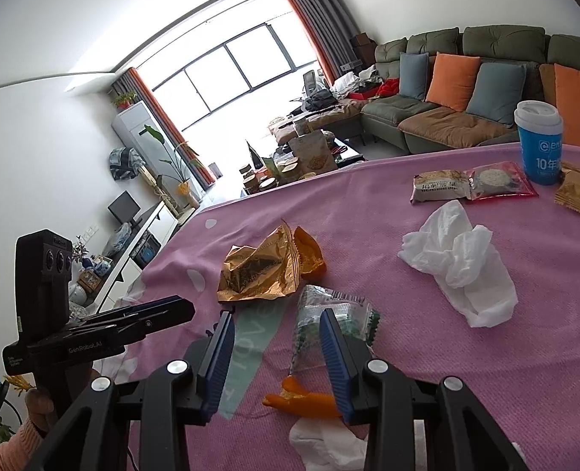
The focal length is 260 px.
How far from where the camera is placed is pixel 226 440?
0.427 feet

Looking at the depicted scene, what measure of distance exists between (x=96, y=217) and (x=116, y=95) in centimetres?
203.9

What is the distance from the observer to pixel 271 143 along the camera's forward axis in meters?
3.822

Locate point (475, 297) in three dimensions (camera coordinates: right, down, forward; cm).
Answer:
(11.3, 3.5, 12.6)

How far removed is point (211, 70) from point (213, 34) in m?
0.812

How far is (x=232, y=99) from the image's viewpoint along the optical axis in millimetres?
4128

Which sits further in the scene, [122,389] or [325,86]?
[325,86]

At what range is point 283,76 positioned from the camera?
13.021ft

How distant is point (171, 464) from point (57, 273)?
0.198 m

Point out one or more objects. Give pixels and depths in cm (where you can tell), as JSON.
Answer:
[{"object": "orange peel", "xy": [298, 398], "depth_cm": 12.1}, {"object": "gold wrapper", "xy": [256, 270], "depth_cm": 22.7}, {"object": "blue lidded cup", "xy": [539, 142]}, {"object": "tissue", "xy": [333, 453], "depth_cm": 8.9}, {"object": "clear wrapper", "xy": [338, 300]}]

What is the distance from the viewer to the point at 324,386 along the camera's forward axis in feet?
0.459

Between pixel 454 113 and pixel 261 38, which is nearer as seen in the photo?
pixel 454 113

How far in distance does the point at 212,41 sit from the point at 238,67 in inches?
27.87

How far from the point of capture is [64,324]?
144mm

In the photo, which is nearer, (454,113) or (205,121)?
(454,113)

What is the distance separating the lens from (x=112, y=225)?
222.3 cm

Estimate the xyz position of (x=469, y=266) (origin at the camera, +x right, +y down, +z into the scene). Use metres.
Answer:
(0.107, 0.016, 0.128)

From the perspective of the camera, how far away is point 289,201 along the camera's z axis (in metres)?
0.353
